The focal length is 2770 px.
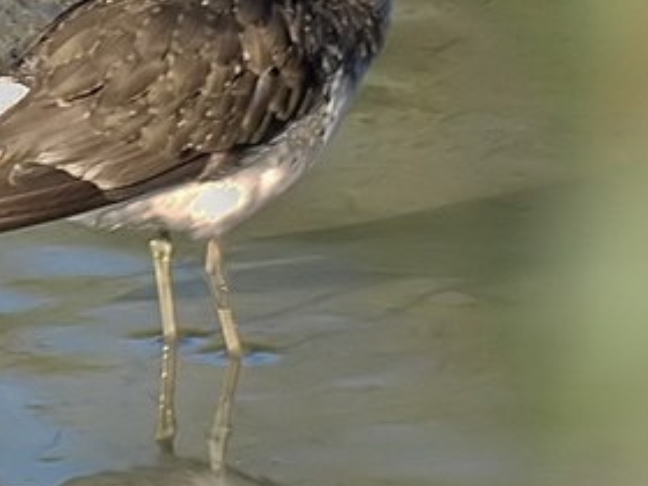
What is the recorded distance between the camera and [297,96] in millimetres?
7203

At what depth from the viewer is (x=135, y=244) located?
7886 mm

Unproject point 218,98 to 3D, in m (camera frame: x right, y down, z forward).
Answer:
(-0.27, -0.37, 7.06)

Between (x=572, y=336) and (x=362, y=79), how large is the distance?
531 cm

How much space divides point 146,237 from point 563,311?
5.23 m

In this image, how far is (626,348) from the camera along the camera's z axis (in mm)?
2605

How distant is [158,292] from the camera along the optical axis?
744 centimetres

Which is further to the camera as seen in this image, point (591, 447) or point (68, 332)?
point (68, 332)

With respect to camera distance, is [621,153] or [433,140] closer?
[621,153]

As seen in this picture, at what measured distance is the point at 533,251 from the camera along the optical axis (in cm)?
717

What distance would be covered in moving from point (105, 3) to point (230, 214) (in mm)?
642

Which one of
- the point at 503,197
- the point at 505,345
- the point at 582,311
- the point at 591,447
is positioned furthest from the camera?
the point at 503,197

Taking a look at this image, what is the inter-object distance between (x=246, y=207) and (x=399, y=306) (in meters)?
0.47

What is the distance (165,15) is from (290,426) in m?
1.19

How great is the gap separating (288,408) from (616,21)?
13.9 feet

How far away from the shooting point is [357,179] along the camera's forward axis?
8138mm

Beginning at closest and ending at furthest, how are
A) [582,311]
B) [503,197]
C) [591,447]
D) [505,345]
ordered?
[582,311] < [591,447] < [505,345] < [503,197]

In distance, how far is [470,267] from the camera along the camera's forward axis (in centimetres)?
736

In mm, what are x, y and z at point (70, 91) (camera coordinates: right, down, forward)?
(-637, -381, 6947)

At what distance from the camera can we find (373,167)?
8.19m

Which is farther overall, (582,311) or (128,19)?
(128,19)

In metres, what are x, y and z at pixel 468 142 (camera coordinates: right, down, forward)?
(0.43, -0.30, 8.22)

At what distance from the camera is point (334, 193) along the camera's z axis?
8067 millimetres
